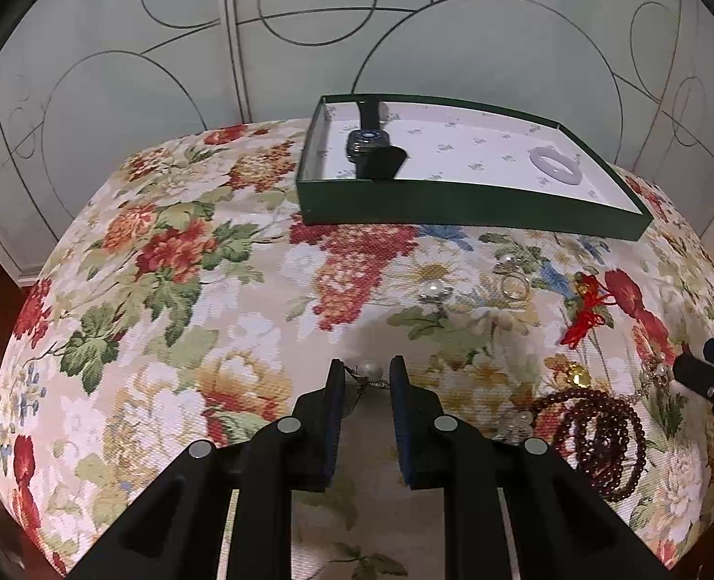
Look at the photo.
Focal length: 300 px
**Question:** How far off is the floral cloth at <180, 310> from the pearl earring at <369, 371>? No need to be exact.
**Answer:** 12 cm

**Question:** How far off is the watch at <369, 141> from the green box at <461, 205>? No need to be exact.
**Answer:** 11 cm

**Question:** How far off is the point at <215, 115> from the point at <235, 90>? No need to be exact.
**Answer:** 5 cm

**Question:** How far off is the point at <421, 141> from the point at <166, 122>? No need to be exact.
**Answer:** 40 cm

**Question:** How far off is the point at <457, 52> from the point at <187, 310>? No need to be exact.
**Answer:** 42 cm

**Question:** Depth difference? the green box at <461, 205> vs. the pearl earring at <369, 371>. No need to be exact.
**Answer:** 5 cm

**Question:** For the watch at <369, 141> and the point at <457, 52>, which is farther from the camera?
**Answer:** the point at <457, 52>

**Question:** Tell which is farther away: the point at <421, 141> or the floral cloth at <180, 310>.
**Answer:** the point at <421, 141>

